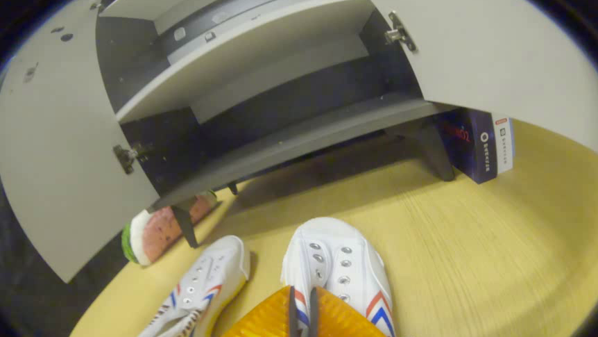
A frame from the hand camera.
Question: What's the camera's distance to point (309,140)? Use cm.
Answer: Estimated at 27 centimeters.

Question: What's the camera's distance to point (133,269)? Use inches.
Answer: Its depth is about 15 inches.

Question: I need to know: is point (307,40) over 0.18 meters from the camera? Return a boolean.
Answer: true

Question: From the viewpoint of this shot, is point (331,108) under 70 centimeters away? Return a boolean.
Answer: true

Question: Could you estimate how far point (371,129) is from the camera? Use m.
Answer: Roughly 0.25 meters from the viewpoint.

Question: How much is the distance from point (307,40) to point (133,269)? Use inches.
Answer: The distance is about 27 inches.

